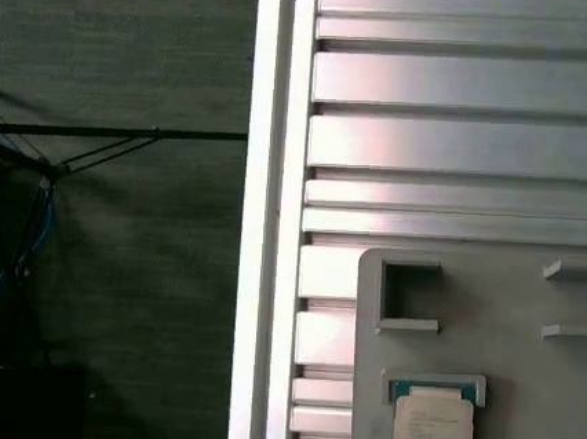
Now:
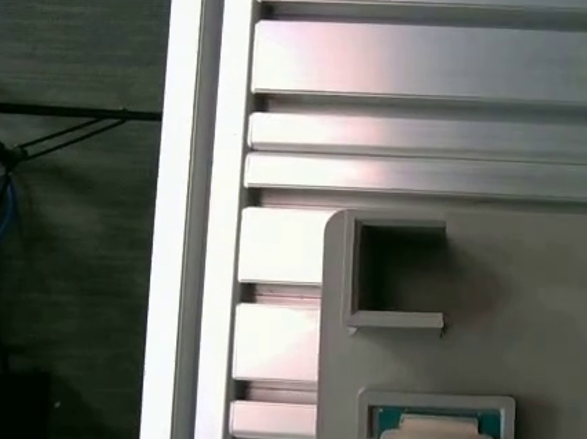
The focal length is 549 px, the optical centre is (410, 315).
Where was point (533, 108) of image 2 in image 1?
[502, 177]
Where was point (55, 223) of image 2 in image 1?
[90, 230]
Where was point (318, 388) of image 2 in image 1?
[354, 370]
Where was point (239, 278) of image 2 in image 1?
[298, 294]
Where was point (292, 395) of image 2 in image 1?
[336, 375]
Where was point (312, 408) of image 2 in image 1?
[349, 383]
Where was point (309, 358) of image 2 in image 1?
[348, 349]
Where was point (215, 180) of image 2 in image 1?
[282, 227]
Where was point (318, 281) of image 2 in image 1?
[354, 296]
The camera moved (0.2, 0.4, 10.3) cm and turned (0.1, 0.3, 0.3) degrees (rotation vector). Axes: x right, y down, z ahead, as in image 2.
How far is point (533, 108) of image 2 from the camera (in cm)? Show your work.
Same point in image 1: (502, 177)
Lens distortion: small
Corrected for the turn = (502, 177) rotated by (-0.1, -0.3, -0.3) degrees = (498, 178)
Parallax in y = 178 - 108 = 70 px
Pixels from centre = 178 - 315 = -137 px
Depth = (focal length * move down - pixels from centre * move ahead) / parallax = (549 * 0.4 - (-137) * 10.3) / 70 = (219.6 - (-1411.1)) / 70 = 1630.7 / 70 = 23.3 cm
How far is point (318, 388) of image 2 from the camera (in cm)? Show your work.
Same point in image 1: (354, 370)
Lens distortion: small
Corrected for the turn = (354, 370) rotated by (-0.1, -0.3, -0.3) degrees = (351, 371)
Parallax in x = 351 - 318 = 33 px
Pixels from centre = 351 - 410 = -59 px
Depth = (focal length * move right - pixels from centre * move ahead) / parallax = (549 * 0.2 - (-59) * 10.3) / 33 = (109.8 - (-607.7)) / 33 = 717.5 / 33 = 21.7 cm
